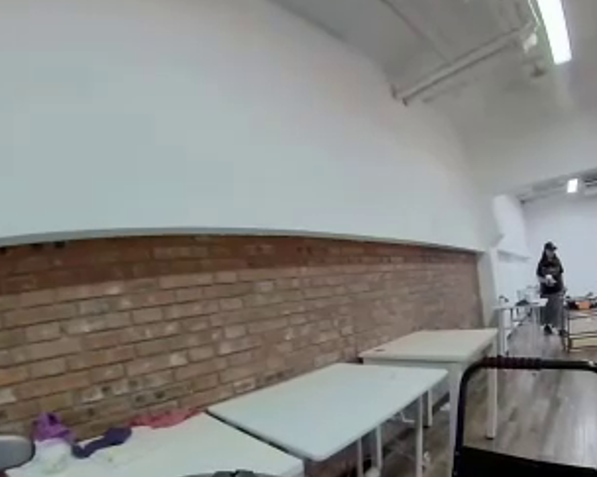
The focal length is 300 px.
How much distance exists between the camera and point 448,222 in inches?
109.61

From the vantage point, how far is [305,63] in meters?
1.87

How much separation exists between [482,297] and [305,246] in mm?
3167

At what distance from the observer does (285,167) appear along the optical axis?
56.56 inches

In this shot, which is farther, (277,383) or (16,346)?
(277,383)

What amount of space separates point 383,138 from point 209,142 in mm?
1499

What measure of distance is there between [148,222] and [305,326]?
894 millimetres

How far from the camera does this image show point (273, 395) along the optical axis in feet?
3.44

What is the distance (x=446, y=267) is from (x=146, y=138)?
282.7 cm

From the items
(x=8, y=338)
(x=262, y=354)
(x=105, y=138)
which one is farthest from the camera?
(x=262, y=354)

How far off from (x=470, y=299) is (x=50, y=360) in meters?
3.85

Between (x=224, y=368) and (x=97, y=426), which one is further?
(x=224, y=368)

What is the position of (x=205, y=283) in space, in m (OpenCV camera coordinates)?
(-0.366, 0.169, 1.133)

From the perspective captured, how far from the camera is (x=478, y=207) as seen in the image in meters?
3.75

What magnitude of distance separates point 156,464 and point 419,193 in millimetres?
2494

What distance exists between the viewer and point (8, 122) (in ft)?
2.25

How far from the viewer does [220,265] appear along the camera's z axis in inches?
47.46

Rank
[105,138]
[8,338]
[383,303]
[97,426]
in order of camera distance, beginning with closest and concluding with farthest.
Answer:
1. [8,338]
2. [97,426]
3. [105,138]
4. [383,303]

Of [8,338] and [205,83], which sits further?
[205,83]

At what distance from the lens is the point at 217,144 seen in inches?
47.33

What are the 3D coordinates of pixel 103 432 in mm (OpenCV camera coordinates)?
(-633, 611, 684)

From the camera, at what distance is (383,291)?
6.560 ft

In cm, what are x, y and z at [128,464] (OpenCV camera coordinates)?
(-40.8, 54.1, 50.2)
